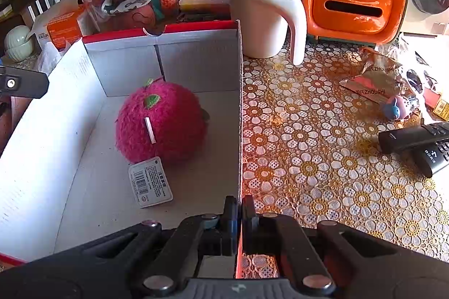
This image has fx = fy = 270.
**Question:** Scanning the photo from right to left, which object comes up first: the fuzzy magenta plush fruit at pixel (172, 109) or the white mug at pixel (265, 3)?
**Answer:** the white mug

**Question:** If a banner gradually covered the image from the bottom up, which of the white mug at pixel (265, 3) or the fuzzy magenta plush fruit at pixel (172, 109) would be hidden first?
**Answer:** the fuzzy magenta plush fruit

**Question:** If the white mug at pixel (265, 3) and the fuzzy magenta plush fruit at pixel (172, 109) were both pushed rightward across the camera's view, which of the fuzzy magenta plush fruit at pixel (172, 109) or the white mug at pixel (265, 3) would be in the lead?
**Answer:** the white mug

